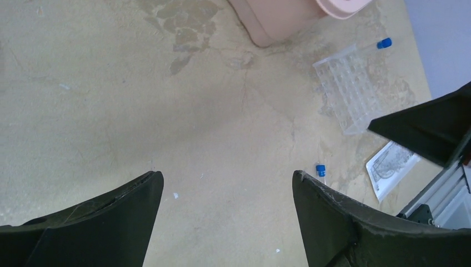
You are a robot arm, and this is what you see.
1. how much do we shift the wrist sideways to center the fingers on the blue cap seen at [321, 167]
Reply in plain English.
Around 13.5 centimeters right.
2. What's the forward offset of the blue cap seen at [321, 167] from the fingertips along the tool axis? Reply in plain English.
13.1 centimeters from the fingertips.
